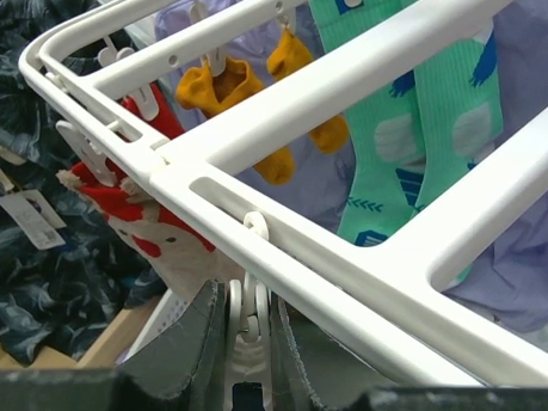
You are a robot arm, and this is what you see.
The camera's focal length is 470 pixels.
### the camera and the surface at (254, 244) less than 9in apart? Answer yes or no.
yes

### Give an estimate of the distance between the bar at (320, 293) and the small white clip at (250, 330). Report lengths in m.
0.029m

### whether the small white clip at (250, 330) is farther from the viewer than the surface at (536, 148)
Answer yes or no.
no

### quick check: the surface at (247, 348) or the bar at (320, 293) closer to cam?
the bar at (320, 293)

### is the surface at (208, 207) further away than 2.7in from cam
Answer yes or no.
yes

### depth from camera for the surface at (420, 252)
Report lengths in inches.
4.7in

